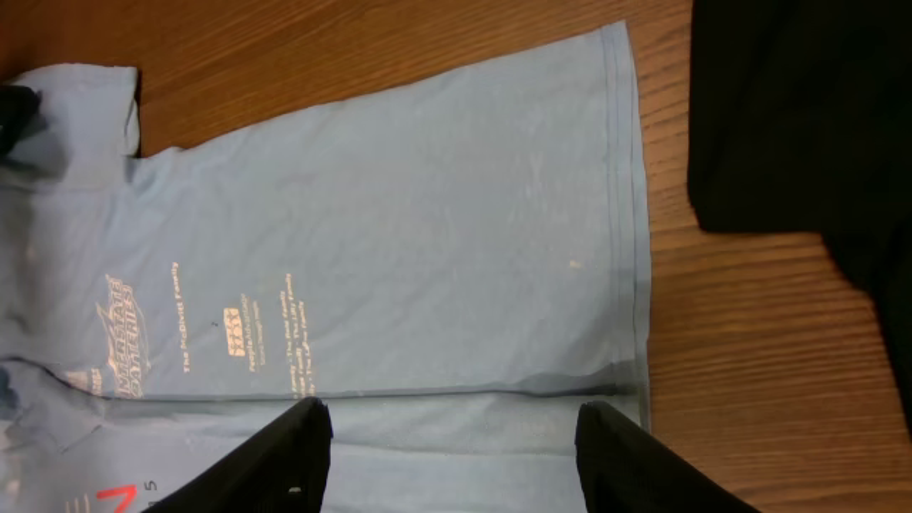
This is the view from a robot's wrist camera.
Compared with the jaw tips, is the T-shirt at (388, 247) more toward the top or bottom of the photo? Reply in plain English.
The T-shirt at (388, 247) is closer to the top edge than the jaw tips.
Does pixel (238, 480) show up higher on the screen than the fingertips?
No.
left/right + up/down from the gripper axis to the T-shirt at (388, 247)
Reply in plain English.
Move the gripper 4.9 cm left and 6.7 cm down.
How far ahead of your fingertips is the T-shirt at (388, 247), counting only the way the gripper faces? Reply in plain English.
Estimated 24.5 cm.
